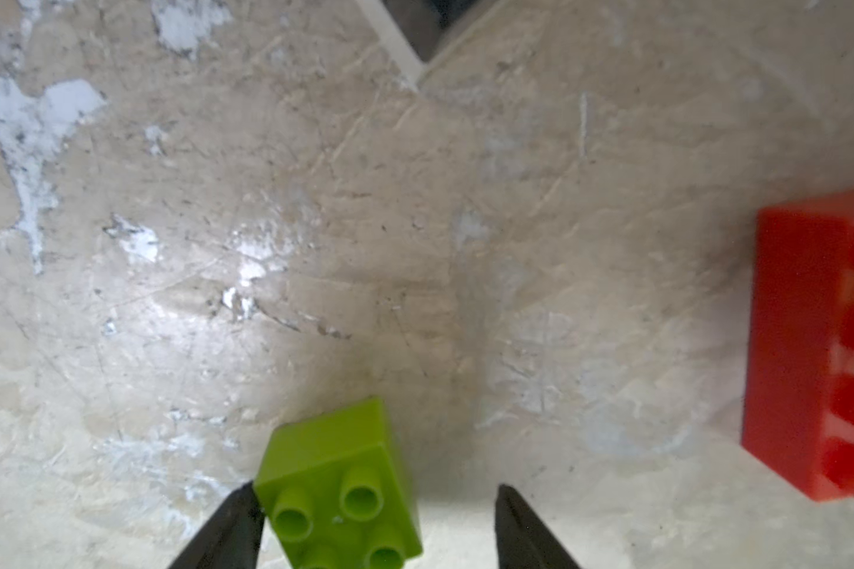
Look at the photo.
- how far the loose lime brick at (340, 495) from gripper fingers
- 15 mm
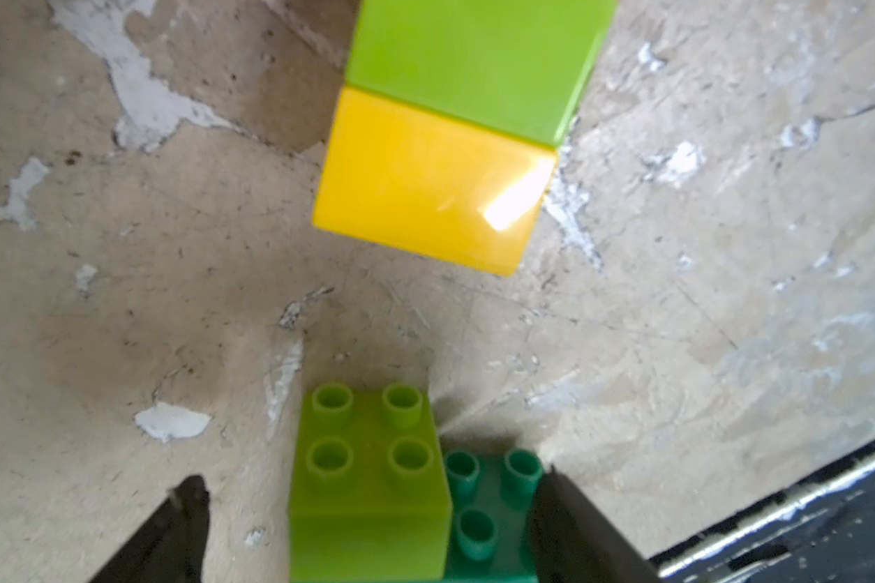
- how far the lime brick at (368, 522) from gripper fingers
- 6 mm
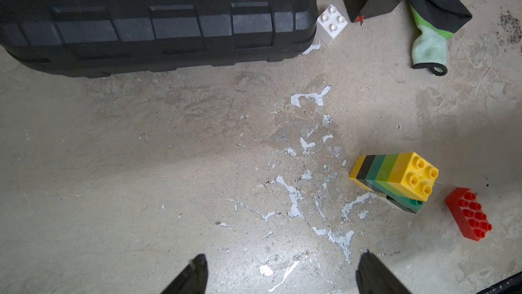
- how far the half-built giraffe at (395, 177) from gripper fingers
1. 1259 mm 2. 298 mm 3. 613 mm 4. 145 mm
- 4. 145 mm
